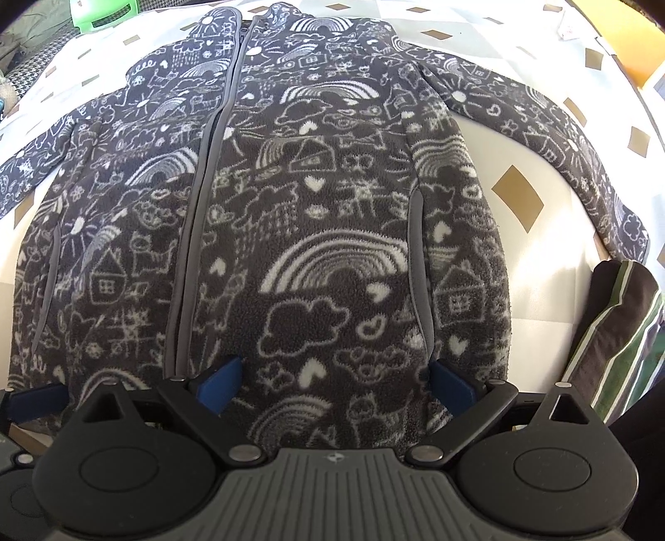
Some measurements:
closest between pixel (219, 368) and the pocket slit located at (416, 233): pixel (219, 368)
